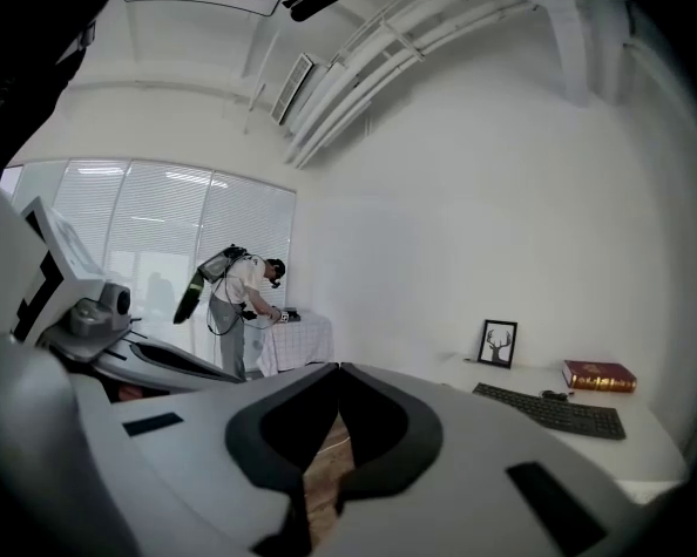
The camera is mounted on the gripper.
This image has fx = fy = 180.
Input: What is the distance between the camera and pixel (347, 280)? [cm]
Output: The depth is 165.4 centimeters.
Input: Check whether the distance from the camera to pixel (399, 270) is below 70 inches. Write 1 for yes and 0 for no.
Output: 1
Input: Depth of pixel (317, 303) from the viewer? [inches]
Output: I'd say 83.5 inches.
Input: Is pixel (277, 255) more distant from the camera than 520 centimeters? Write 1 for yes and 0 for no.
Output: 0
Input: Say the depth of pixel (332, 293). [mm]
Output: It's about 1862 millimeters away.
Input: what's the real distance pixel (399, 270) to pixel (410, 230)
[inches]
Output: About 11.0 inches apart.
